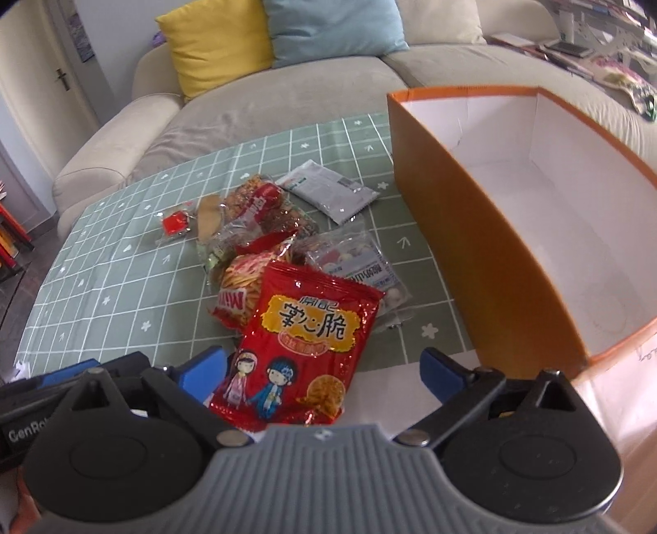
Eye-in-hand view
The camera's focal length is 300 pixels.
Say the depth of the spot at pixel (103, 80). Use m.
1.671
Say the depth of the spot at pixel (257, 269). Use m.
0.238
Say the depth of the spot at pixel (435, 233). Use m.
0.262
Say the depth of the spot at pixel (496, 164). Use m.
0.344
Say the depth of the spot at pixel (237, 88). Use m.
0.774
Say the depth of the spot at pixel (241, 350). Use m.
0.195
